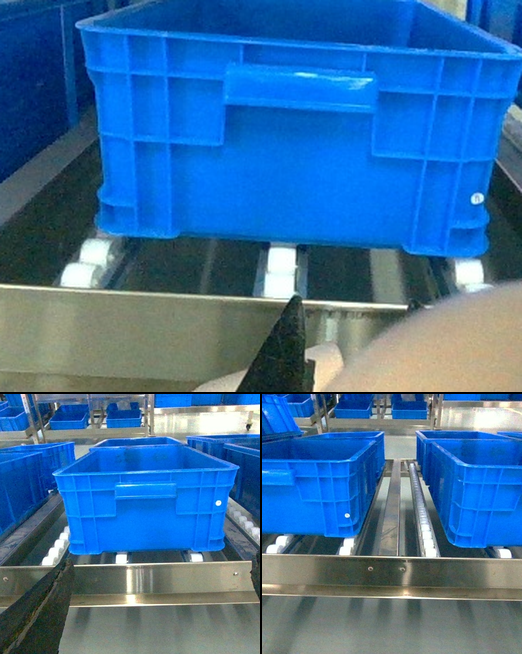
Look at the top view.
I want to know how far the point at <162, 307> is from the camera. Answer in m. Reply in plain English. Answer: From the lens, the point at <162, 307> is about 0.363 meters away.
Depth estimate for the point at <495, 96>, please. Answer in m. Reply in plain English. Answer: In this image, the depth of the point at <495, 96> is roughly 0.376 meters.
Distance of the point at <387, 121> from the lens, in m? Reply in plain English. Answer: The point at <387, 121> appears at a camera distance of 0.391 meters.
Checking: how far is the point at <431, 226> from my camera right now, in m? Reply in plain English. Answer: Looking through the camera, the point at <431, 226> is about 0.427 meters away.
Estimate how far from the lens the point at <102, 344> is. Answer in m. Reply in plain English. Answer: By my estimate, the point at <102, 344> is 0.381 meters from the camera.
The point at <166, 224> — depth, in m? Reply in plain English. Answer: From where the picture was taken, the point at <166, 224> is about 0.444 meters away.
